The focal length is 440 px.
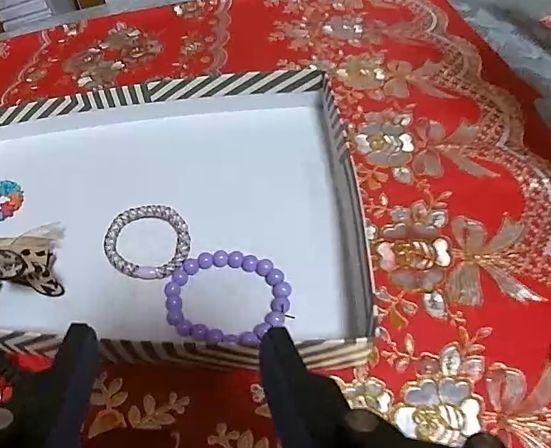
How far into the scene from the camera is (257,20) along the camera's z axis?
0.49 meters

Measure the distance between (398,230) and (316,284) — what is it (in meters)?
0.07

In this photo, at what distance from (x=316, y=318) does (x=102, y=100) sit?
25.5 cm

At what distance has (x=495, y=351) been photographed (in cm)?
21.5

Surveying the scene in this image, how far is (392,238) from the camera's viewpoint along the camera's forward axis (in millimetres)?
269

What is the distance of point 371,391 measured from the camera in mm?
207

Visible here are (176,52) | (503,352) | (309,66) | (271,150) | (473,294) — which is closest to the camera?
(503,352)

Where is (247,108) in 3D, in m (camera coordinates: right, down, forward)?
(-0.022, -0.096, 0.355)

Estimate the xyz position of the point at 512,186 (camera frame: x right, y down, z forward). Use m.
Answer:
(0.180, -0.027, 0.292)

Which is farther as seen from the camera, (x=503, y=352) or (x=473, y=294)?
(x=473, y=294)

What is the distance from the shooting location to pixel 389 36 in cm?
44.5

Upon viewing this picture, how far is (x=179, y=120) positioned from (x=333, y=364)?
0.787 feet

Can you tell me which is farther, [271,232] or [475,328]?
[271,232]

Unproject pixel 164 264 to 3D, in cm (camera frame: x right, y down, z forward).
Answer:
(-6.8, 2.5, 26.1)

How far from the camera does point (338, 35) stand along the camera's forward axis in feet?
1.48

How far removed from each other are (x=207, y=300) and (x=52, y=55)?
0.44m

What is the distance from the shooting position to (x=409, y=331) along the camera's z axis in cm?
22.8

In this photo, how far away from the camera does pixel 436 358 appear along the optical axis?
216 millimetres

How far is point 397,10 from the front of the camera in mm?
493

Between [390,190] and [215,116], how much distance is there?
0.16 metres

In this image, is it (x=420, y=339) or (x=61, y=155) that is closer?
(x=420, y=339)

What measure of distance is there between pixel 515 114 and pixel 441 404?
0.874ft

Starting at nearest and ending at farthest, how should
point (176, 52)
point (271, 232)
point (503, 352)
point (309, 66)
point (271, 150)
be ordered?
point (503, 352) < point (271, 232) < point (271, 150) < point (309, 66) < point (176, 52)
